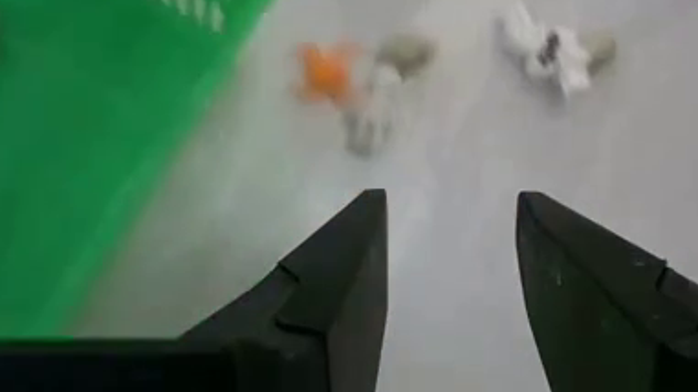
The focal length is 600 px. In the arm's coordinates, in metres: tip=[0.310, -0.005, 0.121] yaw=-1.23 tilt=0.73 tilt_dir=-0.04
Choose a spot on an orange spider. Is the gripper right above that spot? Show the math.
Orange spider: pixel (325, 63)
Where the gripper would land: (325, 263)
Offset right in the picture ~ -0.004 m
Offset up in the picture ~ 0.078 m
Picture right, in the arm's axes = (cos(yaw), sin(yaw)) = (cos(-1.23), sin(-1.23)) = (0.334, -0.942)
Picture up, in the arm's axes = (-sin(yaw), cos(yaw)) = (0.942, 0.334)
Move = offset right * picture right + offset up * picture up = -0.004 * (0.334, -0.942) + 0.078 * (0.942, 0.334) = (0.072, 0.030) m
New position = tip + move = (0.310, -0.005) + (0.072, 0.030) = (0.382, 0.025) m
Length of the move = sqrt(0.072**2 + 0.030**2) = 0.078 m
Lined up (within 0.02 m)? 0.078 >= 0.02, so no
